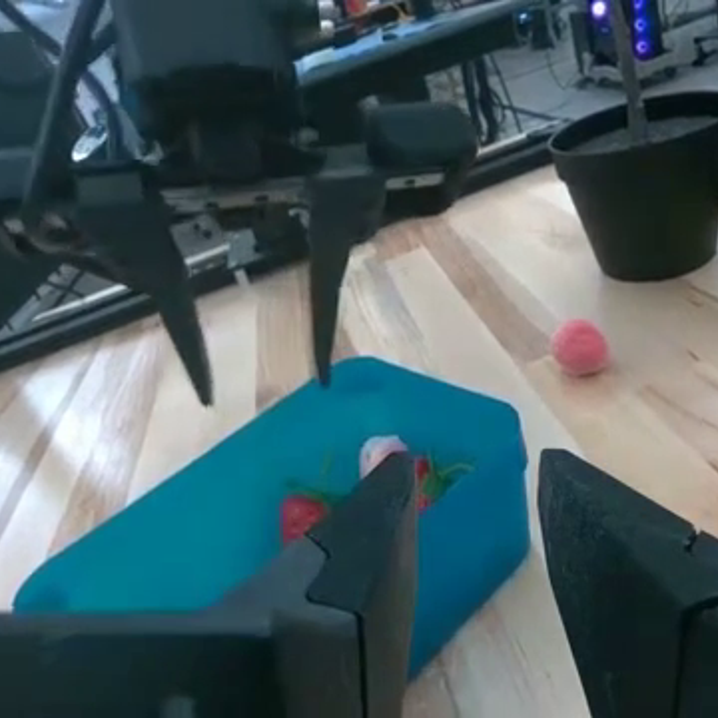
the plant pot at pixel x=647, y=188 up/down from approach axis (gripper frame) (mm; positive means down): -15
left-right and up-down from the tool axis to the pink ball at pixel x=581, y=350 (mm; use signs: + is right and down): 84, 69
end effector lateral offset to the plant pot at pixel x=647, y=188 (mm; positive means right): 132
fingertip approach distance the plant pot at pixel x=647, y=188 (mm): 318
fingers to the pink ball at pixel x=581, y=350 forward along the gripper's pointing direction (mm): 257
